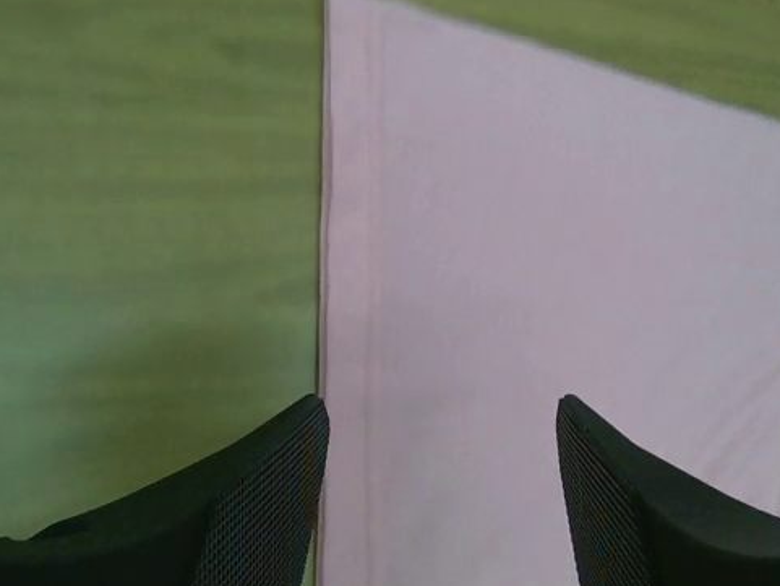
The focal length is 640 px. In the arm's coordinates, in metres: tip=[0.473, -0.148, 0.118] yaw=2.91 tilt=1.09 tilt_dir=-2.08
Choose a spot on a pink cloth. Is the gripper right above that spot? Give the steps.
Pink cloth: at (552, 224)
Spot straight below the gripper: (326, 406)
Offset right in the image ≈ 0.104 m
Offset up in the image ≈ 0.083 m
Image right, in the arm's axes = (cos(yaw), sin(yaw)) = (cos(2.91), sin(2.91)) = (-0.973, 0.230)
Image up, in the arm's axes = (-sin(yaw), cos(yaw)) = (-0.230, -0.973)
Move = offset right * image right + offset up * image up = 0.104 * (-0.973, 0.230) + 0.083 * (-0.230, -0.973) = (-0.120, -0.057) m
Target = tip + move = (0.473, -0.148) + (-0.120, -0.057) = (0.353, -0.205) m
Distance to move = sqrt((-0.120)^2 + (-0.057)^2) = 0.133 m
Lined up (within 0.02 m)? 0.133 >= 0.02, so no
